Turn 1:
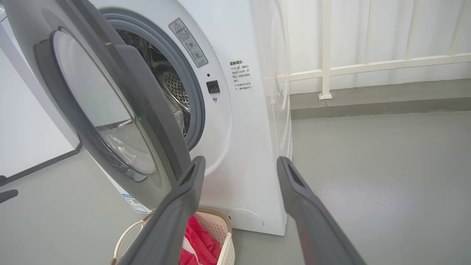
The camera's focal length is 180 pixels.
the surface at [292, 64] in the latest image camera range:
105.5 centimetres
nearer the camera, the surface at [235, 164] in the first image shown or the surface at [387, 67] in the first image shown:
The surface at [235, 164] in the first image shown
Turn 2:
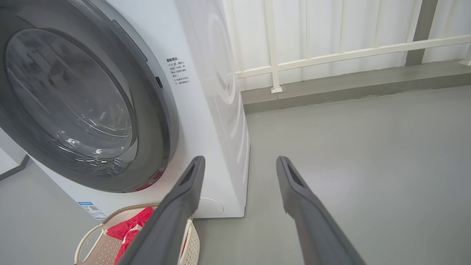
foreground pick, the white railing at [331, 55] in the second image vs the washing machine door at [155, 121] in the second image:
The washing machine door
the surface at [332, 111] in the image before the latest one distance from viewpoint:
98.6 centimetres
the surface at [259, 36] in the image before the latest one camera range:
26.9 centimetres
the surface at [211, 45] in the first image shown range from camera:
28.0 centimetres
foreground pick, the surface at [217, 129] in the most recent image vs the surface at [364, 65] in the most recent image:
The surface at [217, 129] in the most recent image
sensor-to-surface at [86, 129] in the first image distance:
46.8 centimetres
